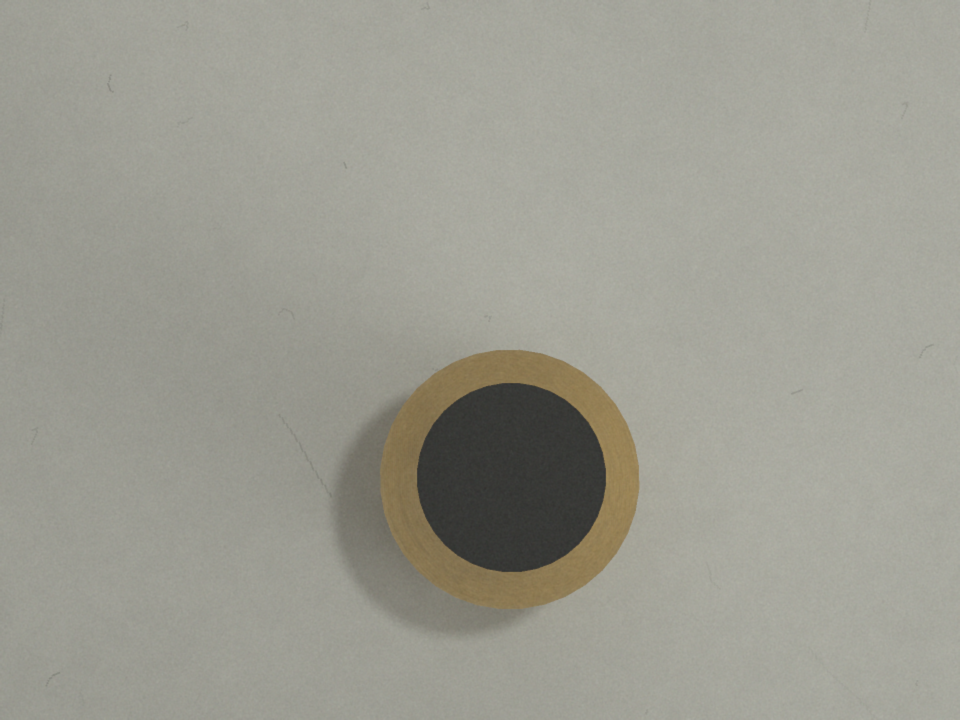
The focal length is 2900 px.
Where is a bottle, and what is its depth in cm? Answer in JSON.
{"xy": [509, 479], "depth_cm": 45.9}
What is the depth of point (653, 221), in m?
0.58
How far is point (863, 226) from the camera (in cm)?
57.8
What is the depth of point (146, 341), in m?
0.58
